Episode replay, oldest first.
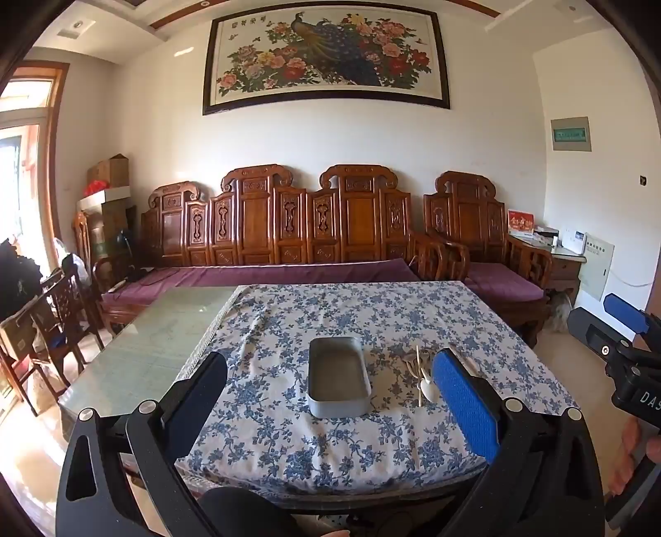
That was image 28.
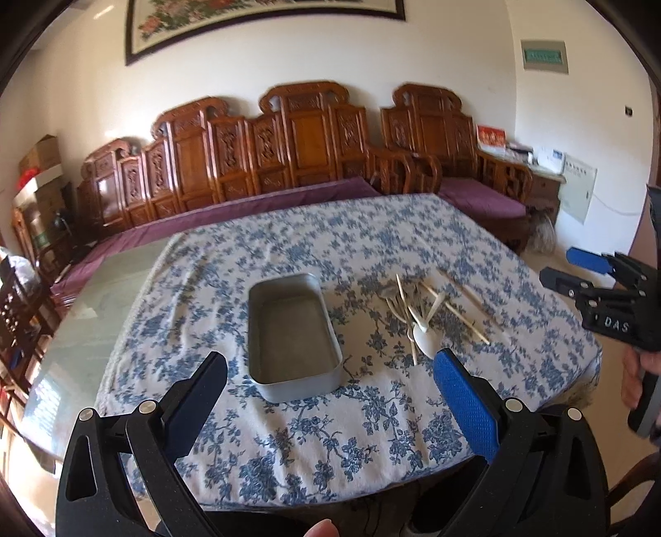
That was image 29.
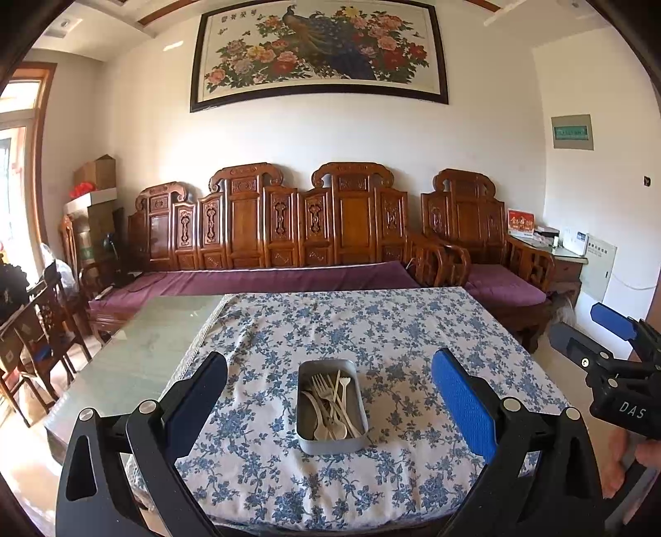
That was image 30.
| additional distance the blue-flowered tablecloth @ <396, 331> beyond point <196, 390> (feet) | 2 |
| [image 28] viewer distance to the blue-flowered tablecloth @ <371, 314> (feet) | 3 |
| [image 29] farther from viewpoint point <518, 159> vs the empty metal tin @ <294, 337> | point <518, 159> |
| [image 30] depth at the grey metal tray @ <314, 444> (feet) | 1 |
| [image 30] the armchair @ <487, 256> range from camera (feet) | 5 |
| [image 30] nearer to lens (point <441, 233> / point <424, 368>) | point <424, 368> |
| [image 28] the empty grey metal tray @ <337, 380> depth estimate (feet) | 2 |
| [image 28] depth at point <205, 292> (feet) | 3 |
